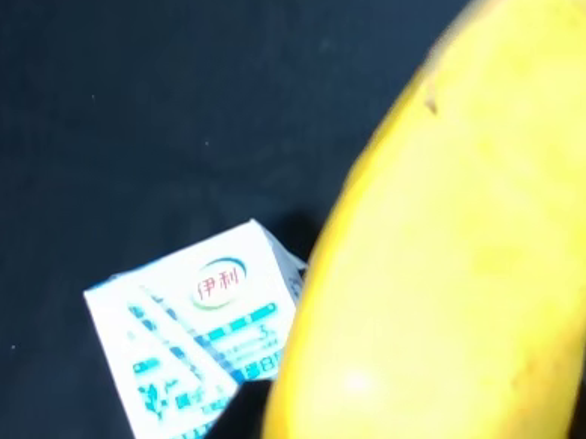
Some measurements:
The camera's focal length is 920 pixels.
Point column 126, row 329 — depth? Answer in meters. ~0.301 m
Give me the depth of point column 62, row 178. Answer in meters. ~0.358 m
Would you say point column 198, row 144 sits under 0.6 m away from the camera? True or false? True
Order point column 183, row 130 and the carton at column 189, row 352 by distance to the camera: which is closest? The carton at column 189, row 352
Point column 260, row 323 or point column 100, row 47, which one's closer? Point column 260, row 323
